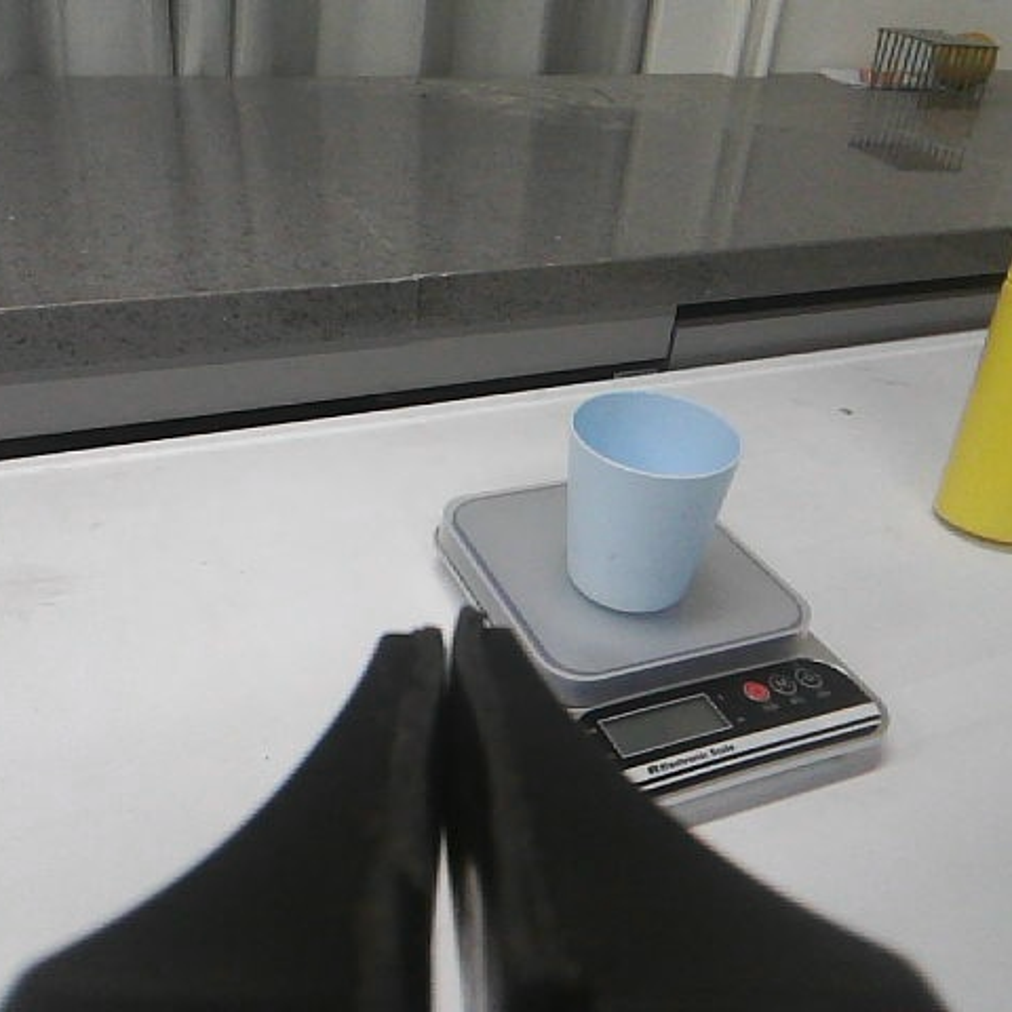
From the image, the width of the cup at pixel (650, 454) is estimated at 7 centimetres.
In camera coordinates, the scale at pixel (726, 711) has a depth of 45 centimetres.
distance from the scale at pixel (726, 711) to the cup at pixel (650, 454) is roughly 12 centimetres
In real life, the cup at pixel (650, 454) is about 10 centimetres long.
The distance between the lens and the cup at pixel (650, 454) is 49 centimetres.
